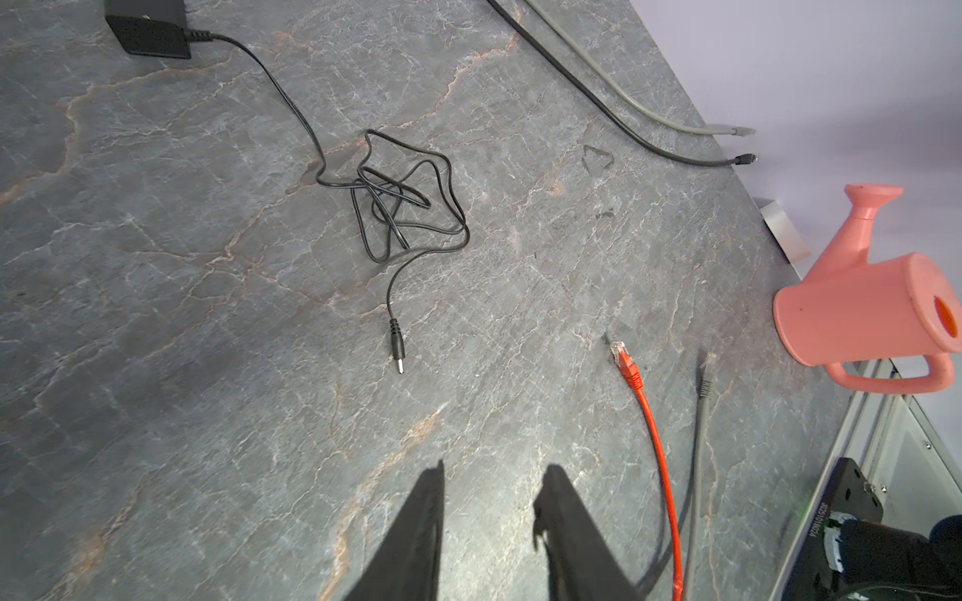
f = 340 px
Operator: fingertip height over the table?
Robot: The fingertips are 14.8 cm off the table.
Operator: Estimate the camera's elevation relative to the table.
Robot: The lens's height over the table is 24.5 cm.
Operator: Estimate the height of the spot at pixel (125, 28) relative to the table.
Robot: The spot at pixel (125, 28) is 1.8 cm above the table.
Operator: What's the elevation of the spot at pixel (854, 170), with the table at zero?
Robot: The spot at pixel (854, 170) is 7.3 cm above the table.
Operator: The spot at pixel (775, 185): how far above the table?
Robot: Measured up from the table, the spot at pixel (775, 185) is at 0.0 cm.
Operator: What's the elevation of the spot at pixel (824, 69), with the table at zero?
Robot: Relative to the table, the height of the spot at pixel (824, 69) is 10.2 cm.
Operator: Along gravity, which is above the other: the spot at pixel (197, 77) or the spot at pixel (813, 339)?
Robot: Of the spot at pixel (197, 77) and the spot at pixel (813, 339), the spot at pixel (813, 339) is higher.
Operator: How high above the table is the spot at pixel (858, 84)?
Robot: Measured up from the table, the spot at pixel (858, 84) is at 11.7 cm.
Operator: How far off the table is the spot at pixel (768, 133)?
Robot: Measured up from the table, the spot at pixel (768, 133) is at 2.2 cm.
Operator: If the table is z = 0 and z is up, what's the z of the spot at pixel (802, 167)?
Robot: Measured up from the table, the spot at pixel (802, 167) is at 3.2 cm.
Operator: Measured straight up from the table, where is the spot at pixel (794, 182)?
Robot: Measured up from the table, the spot at pixel (794, 182) is at 1.7 cm.
